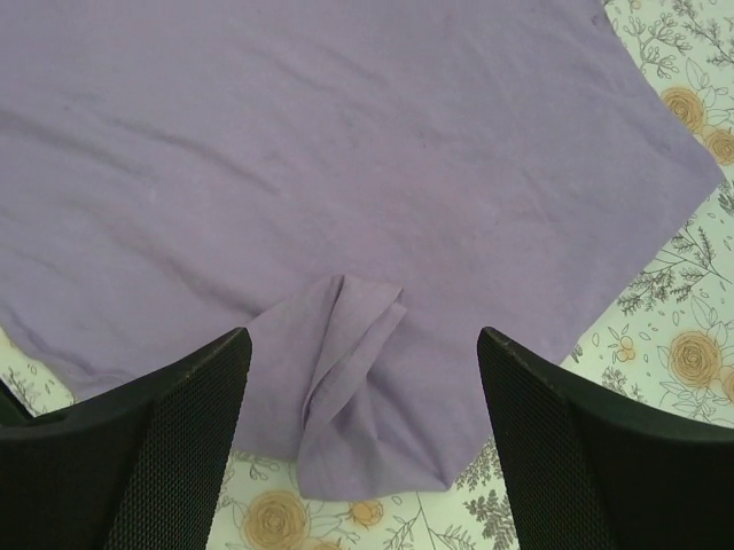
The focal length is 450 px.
Roughly how much farther back than point x=651, y=417 is point x=524, y=269? 22.9 cm.
In this picture, how far from the camera is point x=109, y=342? 27.6 cm.
Please report the distance between the lens and point x=699, y=242. 32.3 cm.
How far are point x=699, y=242 and point x=651, y=417 from each other? 31.6 cm.
How far away does point x=17, y=232 sit from the point where this was shot? 27.8 cm.
